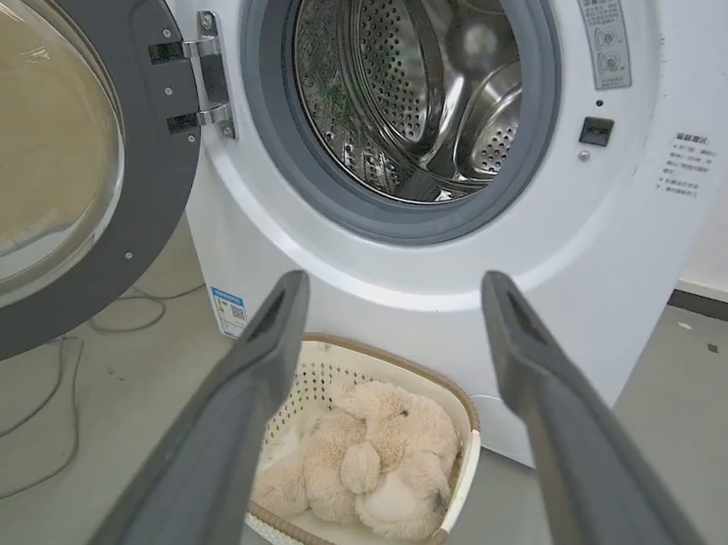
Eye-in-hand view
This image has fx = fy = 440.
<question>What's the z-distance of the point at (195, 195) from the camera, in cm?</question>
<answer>Roughly 61.5 centimeters.</answer>
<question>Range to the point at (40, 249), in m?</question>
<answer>I'd estimate 0.409 meters.</answer>
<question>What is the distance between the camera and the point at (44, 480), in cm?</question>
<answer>61.7 centimeters from the camera.</answer>
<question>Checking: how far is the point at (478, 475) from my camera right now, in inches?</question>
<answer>Estimated at 23.6 inches.</answer>
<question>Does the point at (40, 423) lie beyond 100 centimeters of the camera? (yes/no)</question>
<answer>no</answer>
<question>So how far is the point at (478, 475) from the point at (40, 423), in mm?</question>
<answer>I'd say 673 millimeters.</answer>
